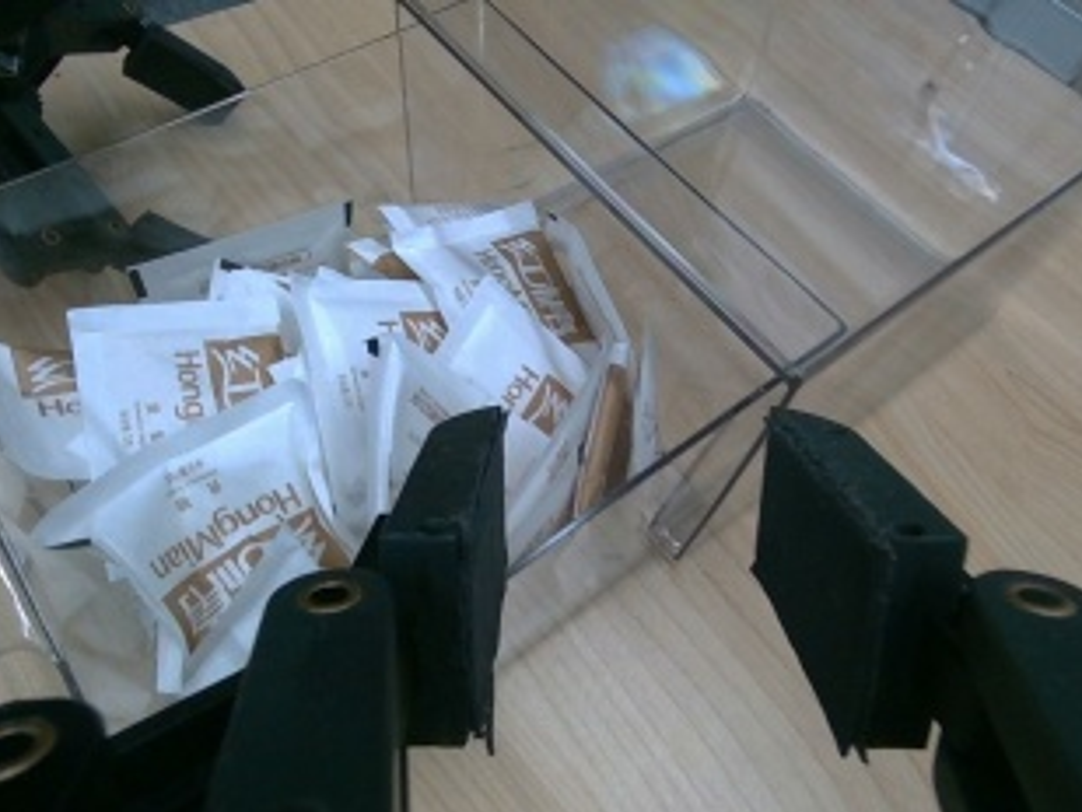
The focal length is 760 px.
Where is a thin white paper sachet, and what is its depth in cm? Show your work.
Location: (187, 509)
Edges: (156, 441), (241, 586)
Apparent size = √((241 − 156)² + (586 − 441)²) = 168 px
Actual size ≈ 3.7 cm
Depth = focal length × actual size ÷ apparent size = 760 × 3.7 ÷ 168 = 16.7 cm
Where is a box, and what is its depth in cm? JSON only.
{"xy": [779, 187], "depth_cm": 34.2}
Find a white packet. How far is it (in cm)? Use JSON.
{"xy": [176, 358], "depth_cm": 19.3}
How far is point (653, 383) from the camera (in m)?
0.23
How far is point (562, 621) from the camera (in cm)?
23.6
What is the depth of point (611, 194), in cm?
17.5
